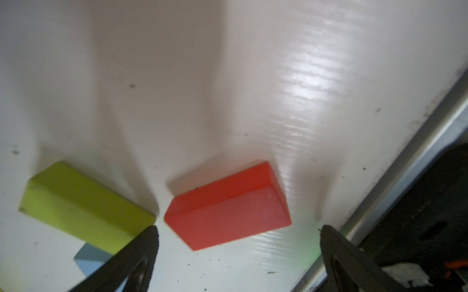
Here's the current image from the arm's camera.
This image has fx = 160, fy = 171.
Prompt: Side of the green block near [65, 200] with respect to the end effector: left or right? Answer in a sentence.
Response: To bring the tool in line with the green block near [65, 200], nudge it left.

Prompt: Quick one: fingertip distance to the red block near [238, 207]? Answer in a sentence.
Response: Measured at the fingertips, my distance to the red block near [238, 207] is 2.6 cm.

